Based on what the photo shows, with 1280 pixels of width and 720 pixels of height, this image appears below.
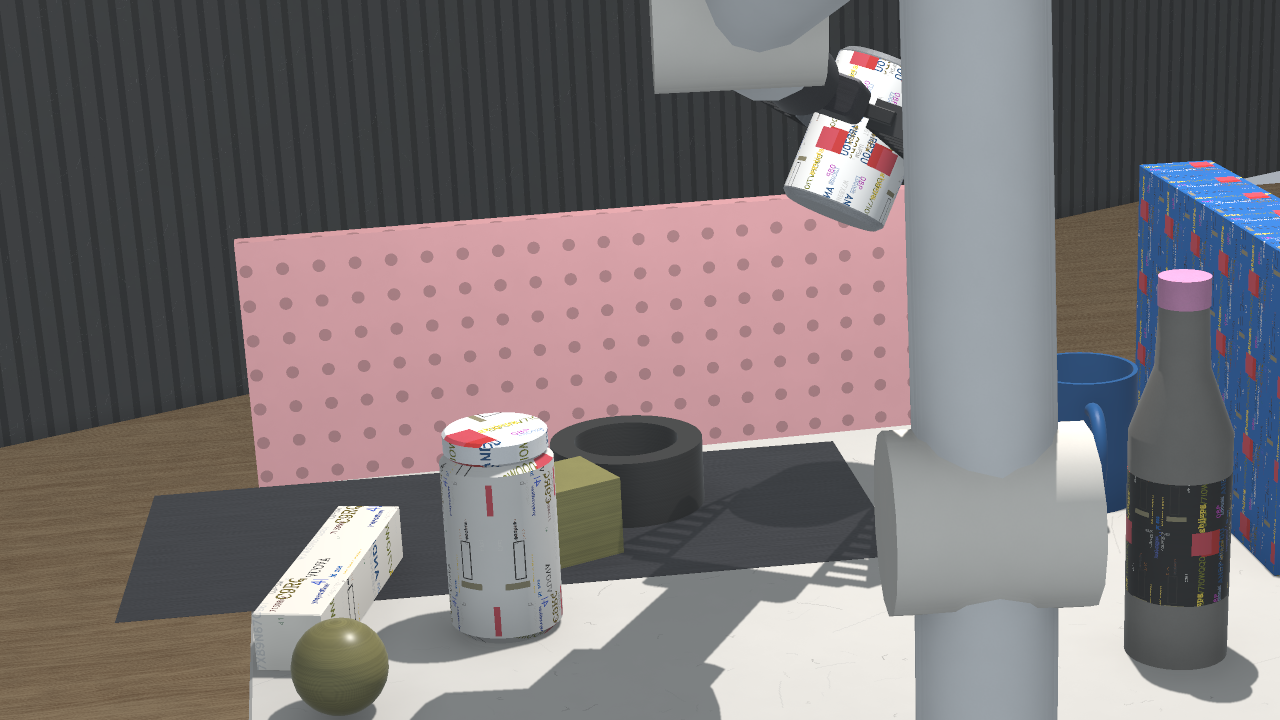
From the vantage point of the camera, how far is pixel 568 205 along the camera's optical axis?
5167 mm

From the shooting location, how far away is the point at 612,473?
1.505 meters

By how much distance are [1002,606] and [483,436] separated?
426 millimetres

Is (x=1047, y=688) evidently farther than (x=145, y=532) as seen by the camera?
No

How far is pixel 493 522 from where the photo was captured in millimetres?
1306

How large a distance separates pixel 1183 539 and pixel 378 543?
52.3cm

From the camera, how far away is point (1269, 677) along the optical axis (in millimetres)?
1238

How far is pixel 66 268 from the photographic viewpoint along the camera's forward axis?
4513mm

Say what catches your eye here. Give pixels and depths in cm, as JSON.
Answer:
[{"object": "bottle", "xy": [1179, 491], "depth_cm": 122.2}, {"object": "can", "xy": [851, 155], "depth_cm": 143.3}]

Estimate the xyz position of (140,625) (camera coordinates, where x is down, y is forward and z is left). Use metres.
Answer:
(0.443, 3.566, 0.834)

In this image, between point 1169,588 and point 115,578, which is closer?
point 1169,588

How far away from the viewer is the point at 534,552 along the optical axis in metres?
1.319

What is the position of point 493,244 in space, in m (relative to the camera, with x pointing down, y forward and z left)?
(-0.106, 1.960, 0.134)

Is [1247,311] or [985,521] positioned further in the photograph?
[1247,311]

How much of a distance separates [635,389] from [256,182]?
2.847 meters

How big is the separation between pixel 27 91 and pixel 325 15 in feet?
2.244

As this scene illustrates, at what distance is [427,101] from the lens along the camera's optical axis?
4897mm

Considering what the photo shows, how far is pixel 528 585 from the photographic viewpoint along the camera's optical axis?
132.2cm
